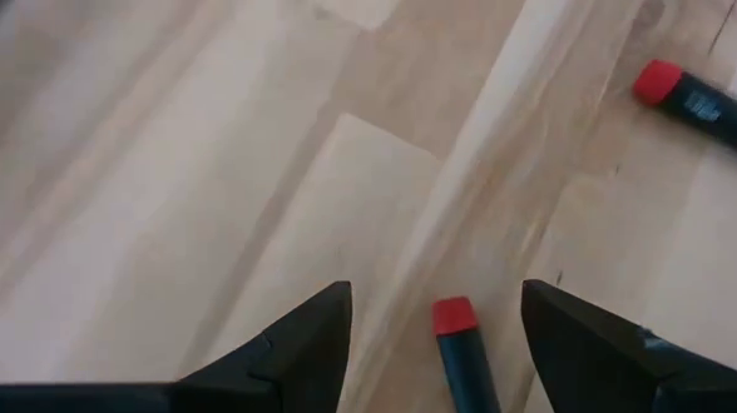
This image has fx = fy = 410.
Need to align with the red cap seen at column 662, row 74: what's my horizontal and vertical correction?
Shift it 87 millimetres to the right and 57 millimetres up.
From the fingertips, how far forward (along the gripper axis) is the red cap seen at column 662, row 74?
63 millimetres along the approach axis.
